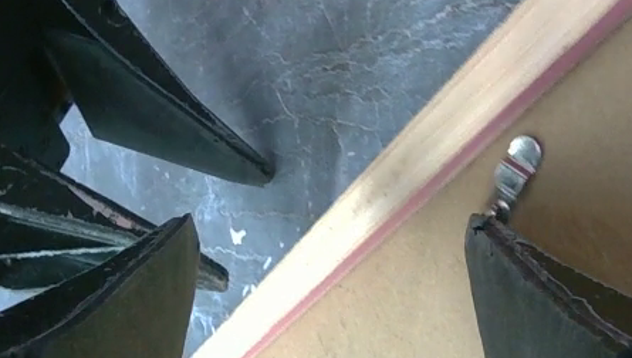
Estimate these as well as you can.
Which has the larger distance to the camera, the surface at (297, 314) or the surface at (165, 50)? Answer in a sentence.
The surface at (165, 50) sits farther back.
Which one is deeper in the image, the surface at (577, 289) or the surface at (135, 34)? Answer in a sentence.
The farther one is the surface at (135, 34).
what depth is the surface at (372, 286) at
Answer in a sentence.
Its depth is about 187 millimetres.
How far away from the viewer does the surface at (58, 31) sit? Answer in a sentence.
I'd estimate 193 millimetres.
